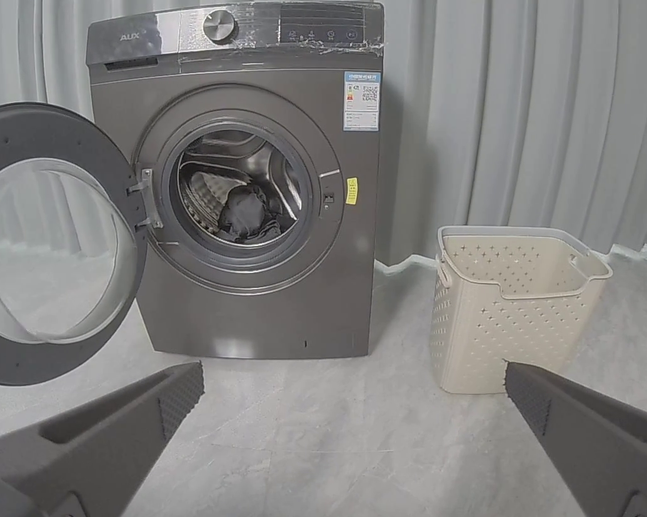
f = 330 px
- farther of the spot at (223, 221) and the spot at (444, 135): The spot at (444, 135).
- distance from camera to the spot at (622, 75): 82.4 cm.
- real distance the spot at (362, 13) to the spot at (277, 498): 92.1 cm.
